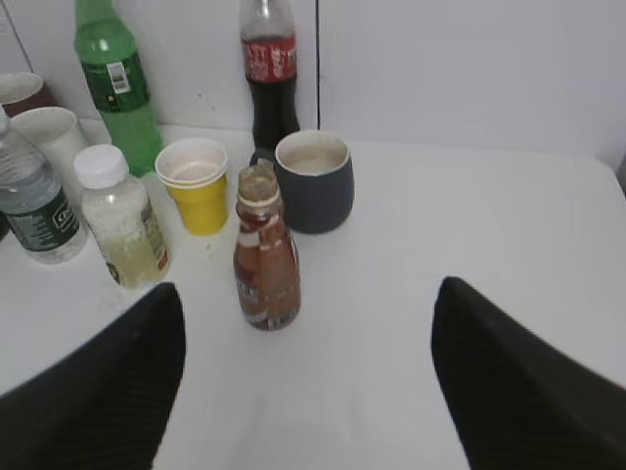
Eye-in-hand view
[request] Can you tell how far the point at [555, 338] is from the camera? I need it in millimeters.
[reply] 424 mm
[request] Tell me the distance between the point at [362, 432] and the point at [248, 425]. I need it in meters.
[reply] 0.088 m
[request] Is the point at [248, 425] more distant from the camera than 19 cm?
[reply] yes
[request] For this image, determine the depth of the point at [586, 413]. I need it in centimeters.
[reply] 6.6 cm
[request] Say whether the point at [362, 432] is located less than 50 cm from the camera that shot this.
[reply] yes
